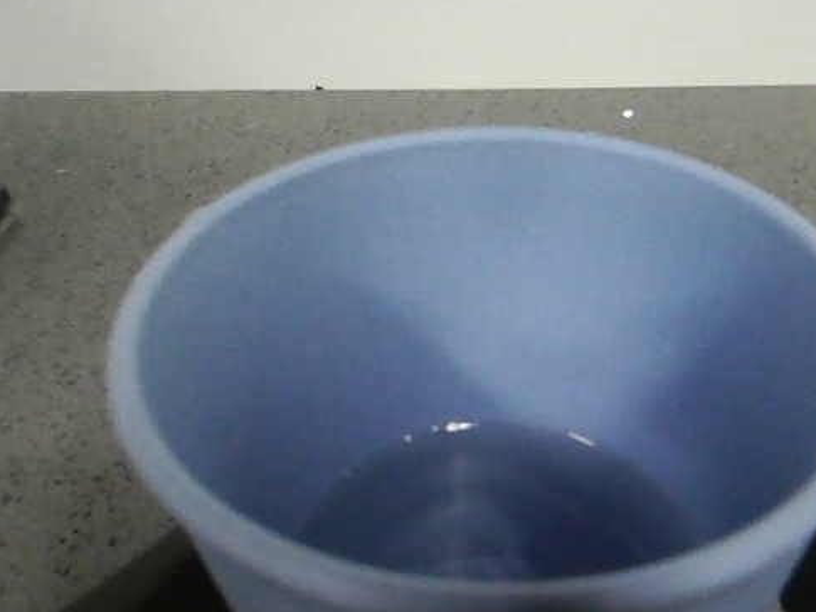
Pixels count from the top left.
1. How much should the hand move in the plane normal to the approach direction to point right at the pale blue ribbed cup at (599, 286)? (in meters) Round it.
right 0.01; up 0.03
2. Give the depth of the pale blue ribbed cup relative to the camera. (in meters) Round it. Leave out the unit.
0.13
